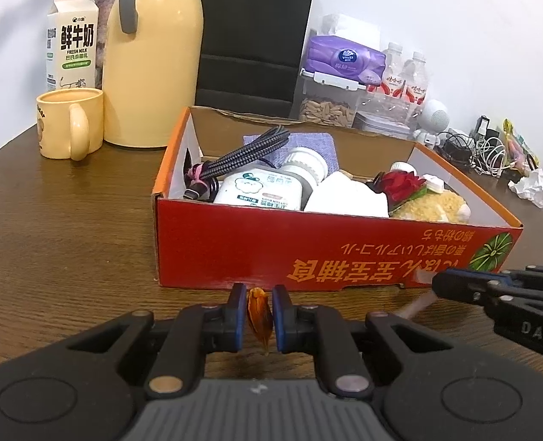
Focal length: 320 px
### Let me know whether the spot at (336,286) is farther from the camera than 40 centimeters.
No.

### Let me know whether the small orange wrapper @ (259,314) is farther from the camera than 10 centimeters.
Yes.

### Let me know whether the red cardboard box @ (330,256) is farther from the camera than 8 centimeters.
Yes.

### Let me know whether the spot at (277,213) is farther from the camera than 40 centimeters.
No.

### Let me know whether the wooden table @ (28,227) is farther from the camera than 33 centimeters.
No.

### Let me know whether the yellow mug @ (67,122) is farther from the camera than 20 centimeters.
Yes.

